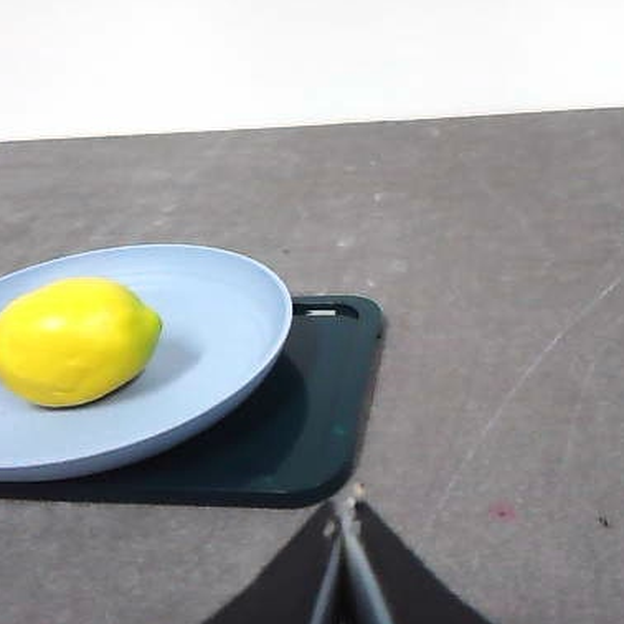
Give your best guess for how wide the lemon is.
about 68 millimeters
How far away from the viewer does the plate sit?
about 409 millimeters
